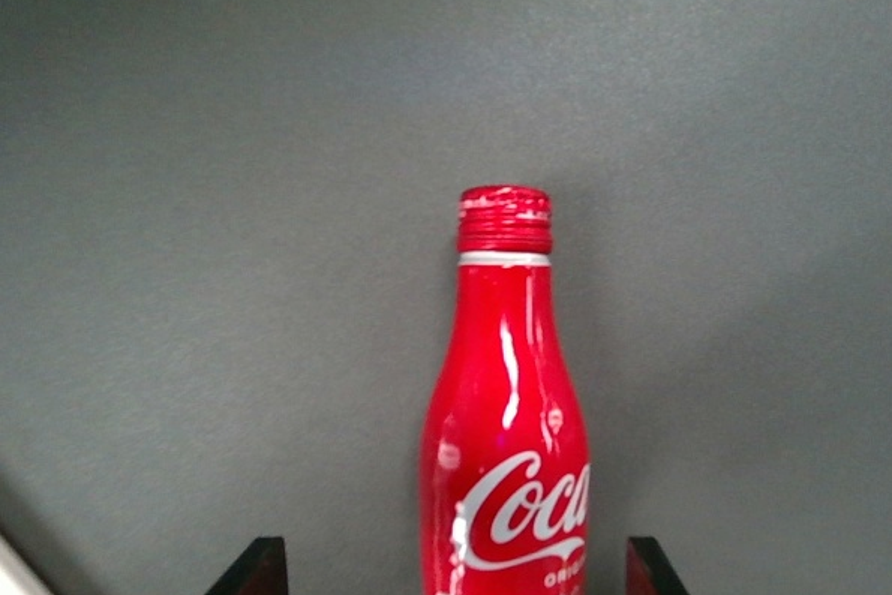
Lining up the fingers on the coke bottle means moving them two centimetres right and two centimetres up.
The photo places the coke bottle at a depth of fifteen centimetres.
